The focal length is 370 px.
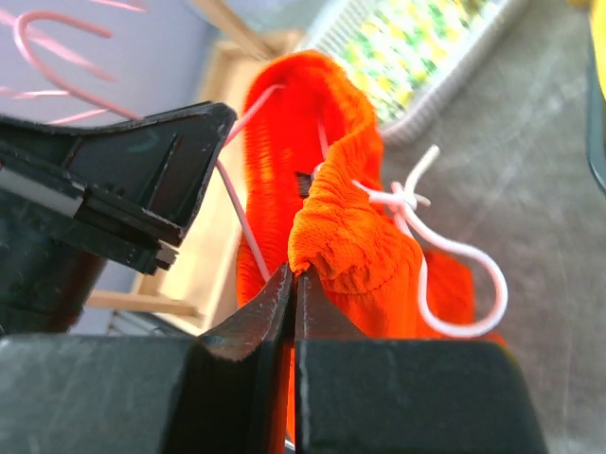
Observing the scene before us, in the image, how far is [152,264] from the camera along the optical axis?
0.169m

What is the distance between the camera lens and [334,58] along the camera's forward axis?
0.615 meters

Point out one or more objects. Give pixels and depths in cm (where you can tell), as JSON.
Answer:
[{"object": "shorts", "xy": [355, 252], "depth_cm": 16.5}, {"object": "knotted white drawstring", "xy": [409, 201]}]

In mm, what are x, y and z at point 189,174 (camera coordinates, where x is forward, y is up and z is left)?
(200, 27, 65)

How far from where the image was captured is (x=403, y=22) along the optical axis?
568 millimetres

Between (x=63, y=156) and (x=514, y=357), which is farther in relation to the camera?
(x=514, y=357)

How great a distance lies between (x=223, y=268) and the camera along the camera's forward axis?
0.619m

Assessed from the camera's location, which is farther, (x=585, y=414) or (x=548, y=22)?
(x=548, y=22)

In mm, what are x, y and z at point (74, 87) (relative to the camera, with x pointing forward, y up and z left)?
(705, 264, 452)

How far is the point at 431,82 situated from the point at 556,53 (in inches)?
6.74

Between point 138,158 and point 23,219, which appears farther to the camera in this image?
point 138,158

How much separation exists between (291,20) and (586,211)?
2.128 feet

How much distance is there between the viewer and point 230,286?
2.046 ft

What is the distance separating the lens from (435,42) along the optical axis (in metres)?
0.534

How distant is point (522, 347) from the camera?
41.1cm

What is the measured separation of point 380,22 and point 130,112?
1.824 feet

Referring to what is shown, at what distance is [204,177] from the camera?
201 mm

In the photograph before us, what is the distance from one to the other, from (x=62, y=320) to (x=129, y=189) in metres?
0.067
